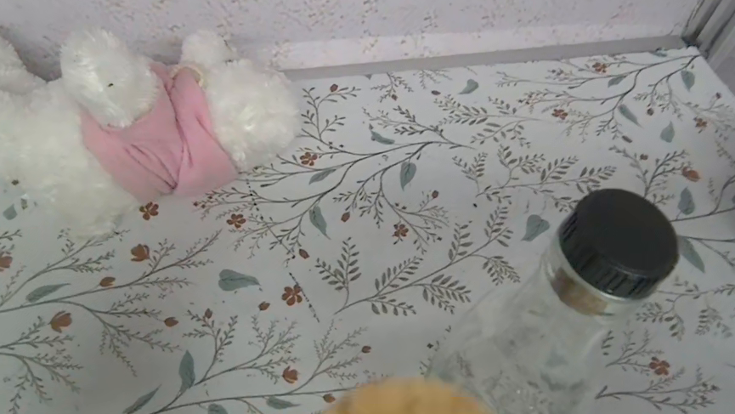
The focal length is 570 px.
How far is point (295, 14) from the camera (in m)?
0.577
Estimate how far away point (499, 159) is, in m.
0.525
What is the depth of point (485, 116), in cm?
55.7
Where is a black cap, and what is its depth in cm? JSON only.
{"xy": [616, 235], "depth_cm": 16.1}
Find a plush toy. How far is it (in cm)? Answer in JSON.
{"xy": [111, 137], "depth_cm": 38.5}
